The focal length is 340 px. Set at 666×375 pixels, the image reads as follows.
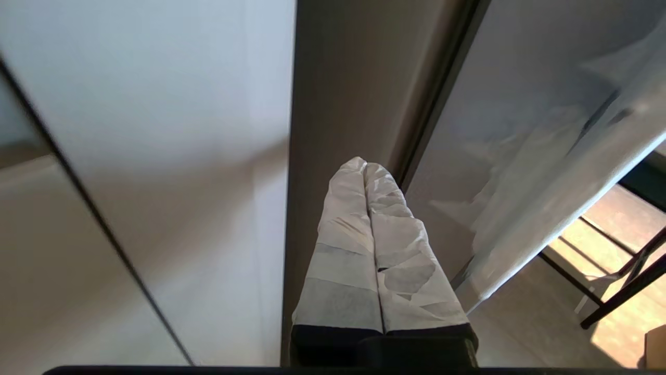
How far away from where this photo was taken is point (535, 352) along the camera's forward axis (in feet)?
3.587

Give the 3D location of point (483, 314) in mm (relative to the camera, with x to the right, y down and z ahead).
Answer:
(528, 425, 1168)

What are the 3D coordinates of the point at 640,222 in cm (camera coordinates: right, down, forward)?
(138.2, 13.6, 149.8)

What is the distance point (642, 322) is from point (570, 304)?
236mm

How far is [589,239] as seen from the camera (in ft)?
4.645

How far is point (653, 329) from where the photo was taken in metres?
1.177

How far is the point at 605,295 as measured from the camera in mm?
1245

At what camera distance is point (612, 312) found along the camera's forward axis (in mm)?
1200

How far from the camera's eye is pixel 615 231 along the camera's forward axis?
1453 millimetres

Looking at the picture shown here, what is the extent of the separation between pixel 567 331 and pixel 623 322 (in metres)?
0.223

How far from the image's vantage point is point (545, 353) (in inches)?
43.02

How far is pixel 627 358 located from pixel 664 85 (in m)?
1.093

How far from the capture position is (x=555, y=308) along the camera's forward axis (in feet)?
3.939

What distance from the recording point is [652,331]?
1.175 meters

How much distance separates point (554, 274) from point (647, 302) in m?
0.320

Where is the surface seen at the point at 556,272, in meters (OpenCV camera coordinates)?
(0.880, 0.311, 1.308)
